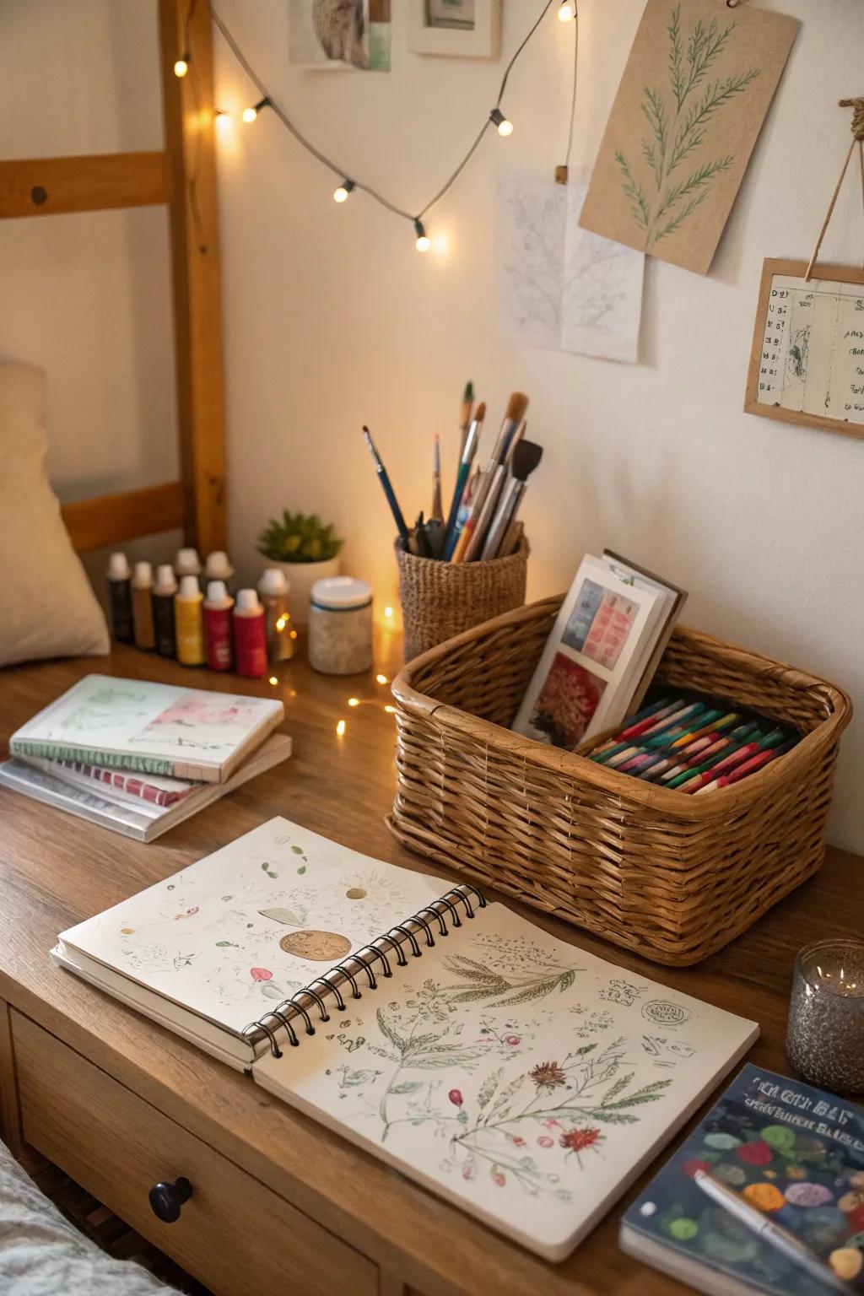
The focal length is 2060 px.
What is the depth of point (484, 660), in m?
1.695
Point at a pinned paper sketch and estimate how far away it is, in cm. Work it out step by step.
Pixel: (564, 275)
Edges: (505, 180), (617, 359)
Size in the image = sqrt((617 - 505)^2 + (359 - 180)^2) = 211 px
Real size ≈ 18.0 cm
Distance from the camera = focal length * real size / size in the image = 2060 * 18.0 / 211 = 175.7 cm
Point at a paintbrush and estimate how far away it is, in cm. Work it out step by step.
Pixel: (490, 473)
Edges: (464, 560), (521, 391)
Size in the image = sqrt((521 - 464)^2 + (560 - 391)^2) = 178 px
Real size ≈ 15.2 cm
Distance from the camera = focal length * real size / size in the image = 2060 * 15.2 / 178 = 175.9 cm
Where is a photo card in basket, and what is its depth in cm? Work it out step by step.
Pixel: (599, 652)
Edges: (547, 740), (643, 572)
Size in the image = sqrt((643 - 547)^2 + (740 - 572)^2) = 193 px
Real size ≈ 15.8 cm
Distance from the camera = focal length * real size / size in the image = 2060 * 15.8 / 193 = 168.6 cm
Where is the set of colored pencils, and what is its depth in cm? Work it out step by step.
Pixel: (694, 745)
Edges: (588, 753), (798, 737)
Size in the image = sqrt((798 - 588)^2 + (753 - 737)^2) = 211 px
Real size ≈ 16.4 cm
Distance from the camera = focal length * real size / size in the image = 2060 * 16.4 / 211 = 160.1 cm
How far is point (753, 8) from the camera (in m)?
1.574
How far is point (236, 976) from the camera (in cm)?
144.3
